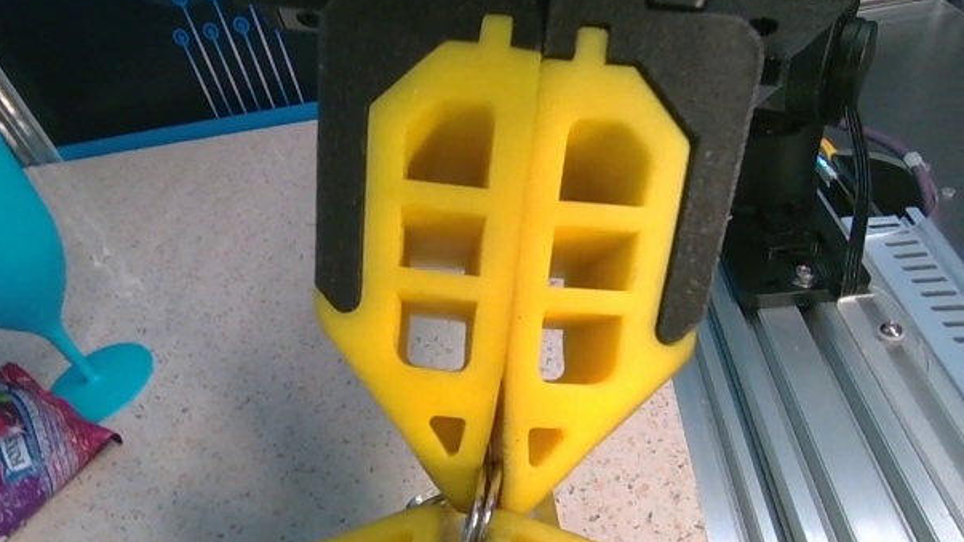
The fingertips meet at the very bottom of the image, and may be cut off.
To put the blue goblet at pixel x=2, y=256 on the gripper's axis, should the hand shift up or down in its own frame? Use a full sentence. To aim directly at the blue goblet at pixel x=2, y=256, the end effector must shift, in its own frame, down.
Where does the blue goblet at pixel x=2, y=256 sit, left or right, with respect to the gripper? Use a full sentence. The blue goblet at pixel x=2, y=256 lies to the gripper's left.
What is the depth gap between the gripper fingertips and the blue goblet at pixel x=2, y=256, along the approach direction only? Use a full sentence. The blue goblet at pixel x=2, y=256 lies ahead of the gripper tips, along the gripper axis, by 224 mm.
